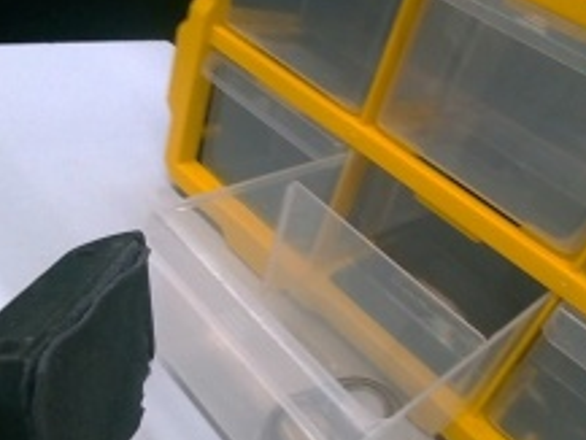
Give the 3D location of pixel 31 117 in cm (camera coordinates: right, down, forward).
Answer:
(-18.9, -7.4, 43.9)

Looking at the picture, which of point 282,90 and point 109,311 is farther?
point 282,90

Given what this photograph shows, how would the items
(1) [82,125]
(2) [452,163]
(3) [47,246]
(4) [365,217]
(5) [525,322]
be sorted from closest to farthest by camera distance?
(5) [525,322] < (2) [452,163] < (4) [365,217] < (3) [47,246] < (1) [82,125]

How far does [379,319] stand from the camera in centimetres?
25.6

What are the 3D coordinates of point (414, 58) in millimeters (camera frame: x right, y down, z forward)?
(55, -73, 263)

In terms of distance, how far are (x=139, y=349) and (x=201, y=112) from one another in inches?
12.04

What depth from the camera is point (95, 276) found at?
0.083 meters

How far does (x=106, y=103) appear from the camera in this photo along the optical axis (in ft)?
1.589

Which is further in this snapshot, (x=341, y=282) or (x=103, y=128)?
(x=103, y=128)

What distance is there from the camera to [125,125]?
464mm

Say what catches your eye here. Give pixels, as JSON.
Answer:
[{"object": "pulled-out drawer", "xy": [301, 333]}]

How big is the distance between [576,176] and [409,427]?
0.116 meters

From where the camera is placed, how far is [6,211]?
353 mm

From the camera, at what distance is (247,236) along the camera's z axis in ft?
0.894

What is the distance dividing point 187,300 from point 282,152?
14.6 cm

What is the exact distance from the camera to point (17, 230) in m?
0.343

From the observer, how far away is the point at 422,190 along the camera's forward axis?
270mm

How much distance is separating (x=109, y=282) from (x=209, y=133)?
31.5cm
